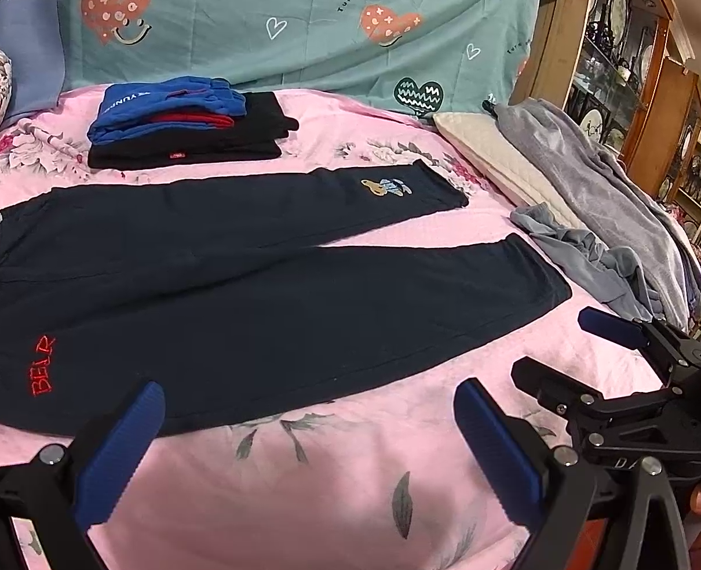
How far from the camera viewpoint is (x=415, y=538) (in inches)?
6.05

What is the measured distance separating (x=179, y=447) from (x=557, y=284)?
44.0 centimetres

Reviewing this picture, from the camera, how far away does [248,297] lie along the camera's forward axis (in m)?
0.265

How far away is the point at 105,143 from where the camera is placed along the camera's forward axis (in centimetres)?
36.2

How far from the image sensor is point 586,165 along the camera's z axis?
647 millimetres

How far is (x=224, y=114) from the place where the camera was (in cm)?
45.0

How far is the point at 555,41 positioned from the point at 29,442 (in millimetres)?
1455

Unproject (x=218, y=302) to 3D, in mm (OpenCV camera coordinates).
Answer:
(-97, 13, 253)

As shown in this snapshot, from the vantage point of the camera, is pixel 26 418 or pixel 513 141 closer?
pixel 26 418

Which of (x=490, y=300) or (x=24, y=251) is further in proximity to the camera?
(x=490, y=300)

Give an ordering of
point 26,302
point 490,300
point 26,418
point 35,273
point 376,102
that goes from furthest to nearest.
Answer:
point 376,102, point 490,300, point 35,273, point 26,302, point 26,418

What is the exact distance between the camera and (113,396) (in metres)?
0.168

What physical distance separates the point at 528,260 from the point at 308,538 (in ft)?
1.362

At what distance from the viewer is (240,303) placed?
0.258m

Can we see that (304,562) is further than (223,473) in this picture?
No

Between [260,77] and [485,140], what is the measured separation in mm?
506

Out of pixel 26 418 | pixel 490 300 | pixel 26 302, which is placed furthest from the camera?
pixel 490 300

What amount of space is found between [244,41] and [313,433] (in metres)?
0.703

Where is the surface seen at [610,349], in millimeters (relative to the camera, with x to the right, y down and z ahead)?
(316, 77, 341)

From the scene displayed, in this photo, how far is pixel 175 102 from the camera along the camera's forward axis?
0.393 metres

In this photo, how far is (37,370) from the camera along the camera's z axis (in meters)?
0.155

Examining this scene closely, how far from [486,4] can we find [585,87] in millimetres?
1026

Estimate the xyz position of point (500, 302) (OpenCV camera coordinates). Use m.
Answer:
(0.157, 0.019, 0.351)
